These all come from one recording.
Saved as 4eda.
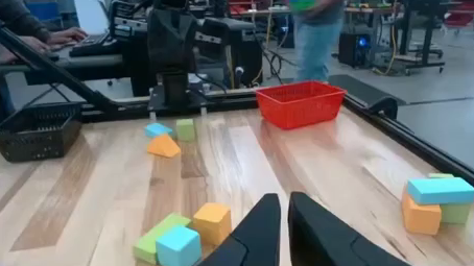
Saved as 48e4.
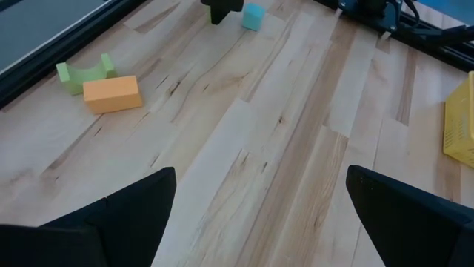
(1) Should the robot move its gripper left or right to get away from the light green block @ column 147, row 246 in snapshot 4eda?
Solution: right
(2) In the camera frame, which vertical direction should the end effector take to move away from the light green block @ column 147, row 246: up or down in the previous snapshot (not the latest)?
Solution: up
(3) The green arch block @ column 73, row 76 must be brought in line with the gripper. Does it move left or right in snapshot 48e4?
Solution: right
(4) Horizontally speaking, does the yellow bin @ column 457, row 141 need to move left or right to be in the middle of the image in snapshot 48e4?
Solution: left
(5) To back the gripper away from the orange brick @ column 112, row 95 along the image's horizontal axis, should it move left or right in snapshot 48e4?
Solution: right
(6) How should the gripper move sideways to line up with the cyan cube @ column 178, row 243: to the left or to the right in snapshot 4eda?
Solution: left
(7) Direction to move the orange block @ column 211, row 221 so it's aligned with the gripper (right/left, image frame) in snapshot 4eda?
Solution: right
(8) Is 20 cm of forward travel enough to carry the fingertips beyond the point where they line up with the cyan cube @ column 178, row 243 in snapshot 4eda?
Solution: yes
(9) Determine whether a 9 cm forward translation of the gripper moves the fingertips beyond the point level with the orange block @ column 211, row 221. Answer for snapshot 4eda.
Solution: no
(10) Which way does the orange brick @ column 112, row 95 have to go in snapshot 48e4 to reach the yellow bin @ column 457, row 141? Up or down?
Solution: down
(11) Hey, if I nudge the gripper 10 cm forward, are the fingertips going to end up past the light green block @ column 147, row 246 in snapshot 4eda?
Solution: no
